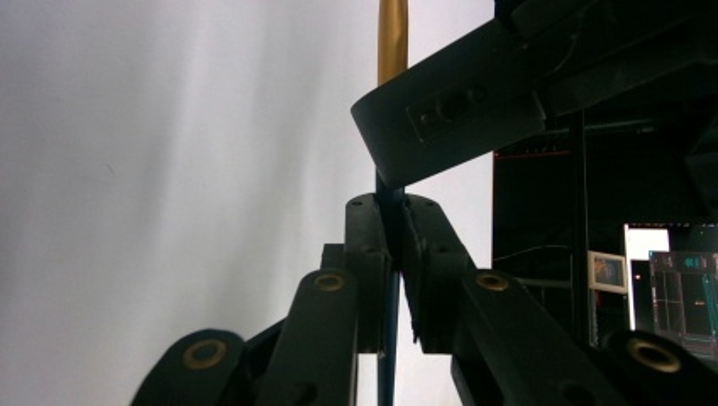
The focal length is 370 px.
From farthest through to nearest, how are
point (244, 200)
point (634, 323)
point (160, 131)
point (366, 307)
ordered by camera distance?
point (634, 323) → point (244, 200) → point (160, 131) → point (366, 307)

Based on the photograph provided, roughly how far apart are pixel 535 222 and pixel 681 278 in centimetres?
63.8

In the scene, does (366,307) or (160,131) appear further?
(160,131)

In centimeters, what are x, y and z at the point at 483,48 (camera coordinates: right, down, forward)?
(2.6, -3.2, 7.6)

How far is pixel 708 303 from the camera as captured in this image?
4.226 feet

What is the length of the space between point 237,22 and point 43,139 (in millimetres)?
81

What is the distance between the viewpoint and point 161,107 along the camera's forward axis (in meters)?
0.11

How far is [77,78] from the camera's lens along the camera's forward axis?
95mm

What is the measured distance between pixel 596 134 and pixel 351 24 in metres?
2.00

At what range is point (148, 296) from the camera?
0.354 feet

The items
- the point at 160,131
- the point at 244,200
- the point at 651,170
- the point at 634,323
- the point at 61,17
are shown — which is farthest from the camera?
the point at 651,170

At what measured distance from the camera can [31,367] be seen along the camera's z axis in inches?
3.34

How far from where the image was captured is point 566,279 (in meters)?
1.51

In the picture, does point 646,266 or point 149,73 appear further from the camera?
point 646,266

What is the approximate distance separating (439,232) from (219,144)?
0.09 metres

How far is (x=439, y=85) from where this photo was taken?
0.07m

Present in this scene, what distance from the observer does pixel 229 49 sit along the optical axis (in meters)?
0.14

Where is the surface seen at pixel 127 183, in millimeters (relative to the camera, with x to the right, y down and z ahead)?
(-65, -5, 104)

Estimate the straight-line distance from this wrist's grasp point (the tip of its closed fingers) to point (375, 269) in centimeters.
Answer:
4.7

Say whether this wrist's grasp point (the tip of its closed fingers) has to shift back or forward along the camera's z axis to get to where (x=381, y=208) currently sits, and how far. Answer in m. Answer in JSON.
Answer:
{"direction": "back", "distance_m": 0.024}

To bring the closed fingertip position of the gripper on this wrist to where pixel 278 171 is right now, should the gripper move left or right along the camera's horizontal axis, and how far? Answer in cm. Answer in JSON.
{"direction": "left", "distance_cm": 4.2}

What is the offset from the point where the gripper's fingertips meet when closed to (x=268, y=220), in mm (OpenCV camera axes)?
(-45, 1, 37)

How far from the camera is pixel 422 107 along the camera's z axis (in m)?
0.07

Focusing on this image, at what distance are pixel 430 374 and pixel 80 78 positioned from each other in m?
0.29

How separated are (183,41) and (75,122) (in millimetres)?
45

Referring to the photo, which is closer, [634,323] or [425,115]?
[425,115]

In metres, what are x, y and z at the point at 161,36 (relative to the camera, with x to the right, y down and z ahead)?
(-0.061, -0.052, 0.114)
